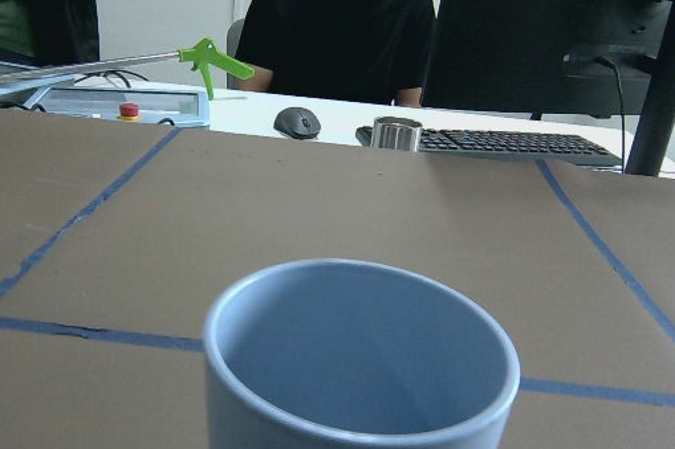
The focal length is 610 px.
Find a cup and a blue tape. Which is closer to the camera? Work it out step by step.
Cup: at (361, 380), depth ≈ 19.9 cm
Blue tape: at (659, 314), depth ≈ 39.5 cm
Comparison: 19.9 < 39.5
Closer to the camera: cup
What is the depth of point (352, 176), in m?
0.591
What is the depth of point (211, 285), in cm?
38.1
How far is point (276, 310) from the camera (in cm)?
18.4
